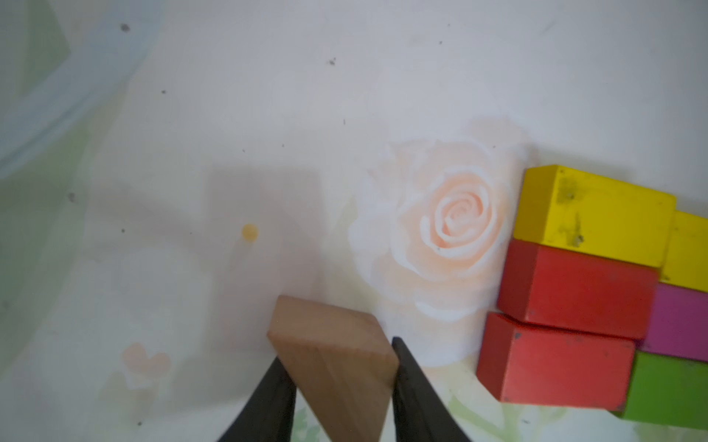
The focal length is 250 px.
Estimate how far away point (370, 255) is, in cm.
10.4
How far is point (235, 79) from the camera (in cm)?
9.3
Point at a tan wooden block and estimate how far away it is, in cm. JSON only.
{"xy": [337, 356], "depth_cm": 7.3}
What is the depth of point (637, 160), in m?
0.12
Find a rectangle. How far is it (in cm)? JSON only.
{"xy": [583, 212], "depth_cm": 10.1}
